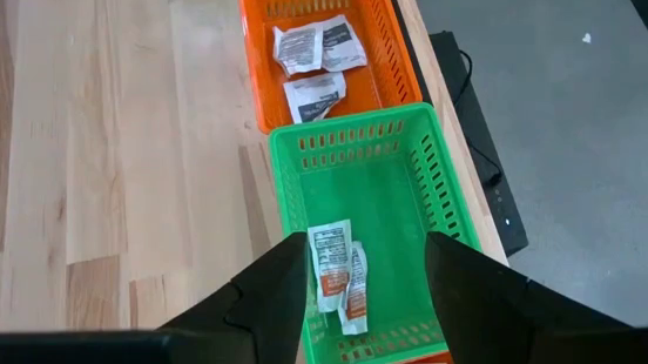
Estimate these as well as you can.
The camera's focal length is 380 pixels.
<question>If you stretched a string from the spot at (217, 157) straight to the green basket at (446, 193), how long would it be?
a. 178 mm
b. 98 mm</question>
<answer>a</answer>
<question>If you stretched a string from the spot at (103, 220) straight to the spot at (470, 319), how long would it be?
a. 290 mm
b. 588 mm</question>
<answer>a</answer>
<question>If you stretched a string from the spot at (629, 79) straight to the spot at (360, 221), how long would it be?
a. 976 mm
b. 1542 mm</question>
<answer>b</answer>
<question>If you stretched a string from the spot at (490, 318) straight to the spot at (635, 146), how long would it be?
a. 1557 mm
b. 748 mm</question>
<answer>a</answer>
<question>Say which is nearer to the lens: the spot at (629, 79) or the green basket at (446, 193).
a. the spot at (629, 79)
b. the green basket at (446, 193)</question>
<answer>b</answer>
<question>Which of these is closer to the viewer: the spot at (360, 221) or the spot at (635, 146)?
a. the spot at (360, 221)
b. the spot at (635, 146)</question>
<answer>a</answer>
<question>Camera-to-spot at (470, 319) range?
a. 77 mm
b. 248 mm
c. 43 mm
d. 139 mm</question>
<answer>a</answer>
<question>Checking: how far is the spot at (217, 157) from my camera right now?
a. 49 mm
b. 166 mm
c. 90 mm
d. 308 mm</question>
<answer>d</answer>
